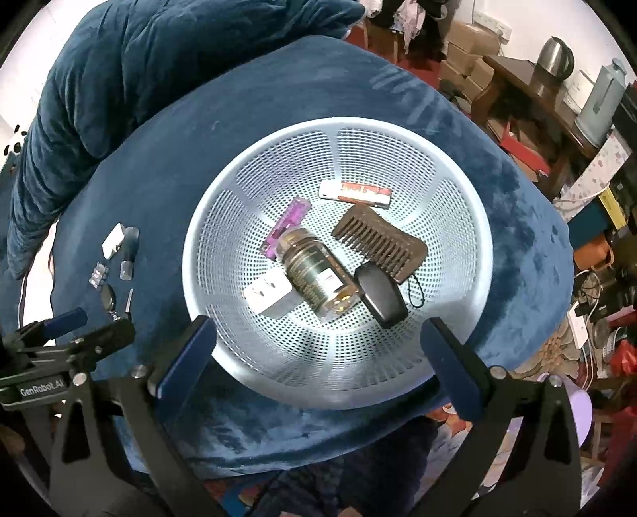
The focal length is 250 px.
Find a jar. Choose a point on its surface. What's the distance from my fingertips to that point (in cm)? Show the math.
Where the fingertips would meet: at (318, 322), depth ≈ 12.9 cm
Jar: at (313, 270), depth ≈ 20.2 cm
Ahead = object depth − fingertip depth = 20.2 − 12.9 = 7.3 cm
Right of the fingertips ≈ -0.4 cm
Down from the fingertips ≈ -2.4 cm
Straight-line distance = √(ahead² + right² + down²) = √(7.3² + (-0.4)² + (-2.4)²) = 7.7 cm
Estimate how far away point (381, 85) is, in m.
0.354
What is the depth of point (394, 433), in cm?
20.2
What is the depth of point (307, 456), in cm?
19.0
